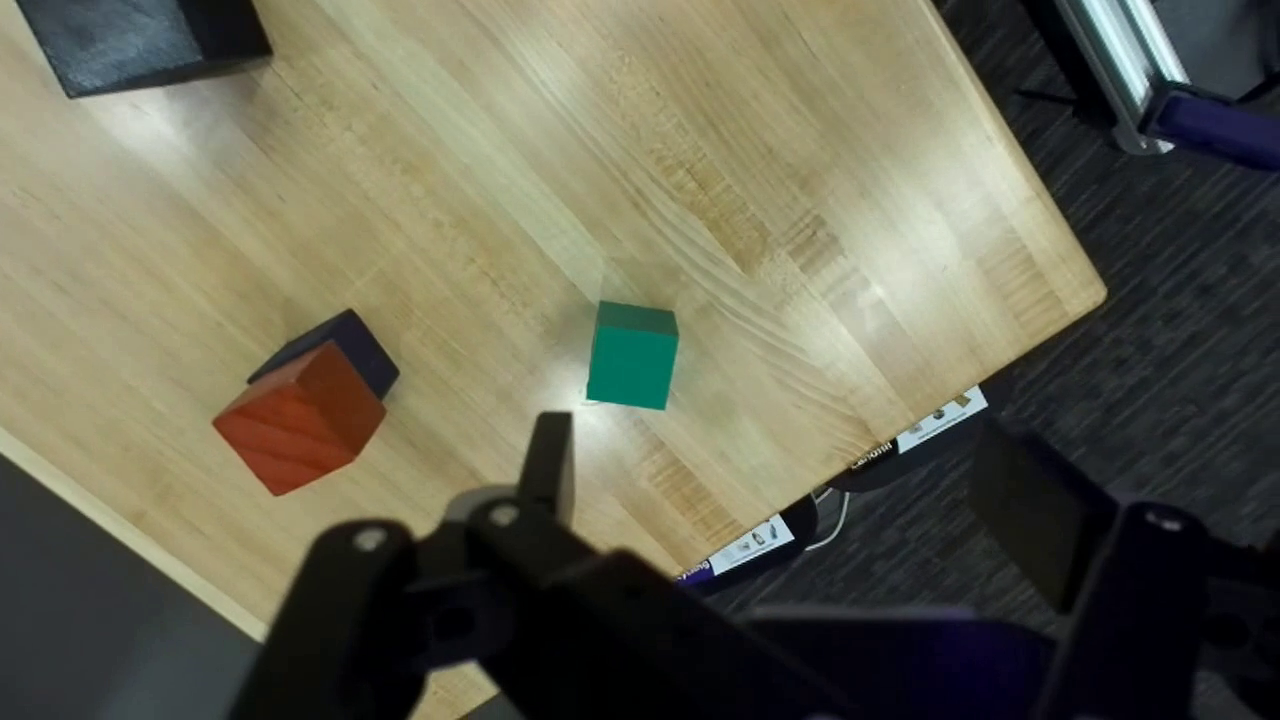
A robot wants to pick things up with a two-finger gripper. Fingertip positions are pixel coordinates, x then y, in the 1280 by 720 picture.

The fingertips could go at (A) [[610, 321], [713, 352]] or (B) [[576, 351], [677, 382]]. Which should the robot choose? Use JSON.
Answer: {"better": "B", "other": "finger_hits_object"}

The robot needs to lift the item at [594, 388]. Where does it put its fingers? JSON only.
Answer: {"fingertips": [[575, 339], [689, 356]]}

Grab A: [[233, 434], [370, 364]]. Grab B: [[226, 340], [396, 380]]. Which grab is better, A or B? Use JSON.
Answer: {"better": "A", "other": "slips"}

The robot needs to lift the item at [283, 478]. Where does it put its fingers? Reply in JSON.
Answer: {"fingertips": [[263, 334], [361, 476]]}

